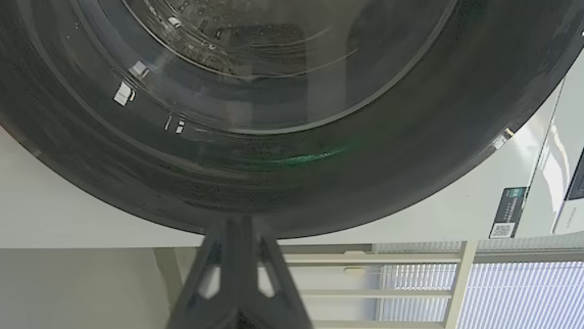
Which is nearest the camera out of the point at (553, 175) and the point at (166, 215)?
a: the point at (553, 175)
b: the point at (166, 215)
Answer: b
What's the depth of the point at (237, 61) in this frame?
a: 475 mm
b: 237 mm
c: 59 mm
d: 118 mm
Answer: a
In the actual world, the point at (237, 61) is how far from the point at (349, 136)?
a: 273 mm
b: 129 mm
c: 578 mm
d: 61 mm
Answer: b
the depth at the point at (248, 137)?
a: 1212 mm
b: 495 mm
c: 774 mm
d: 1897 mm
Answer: b
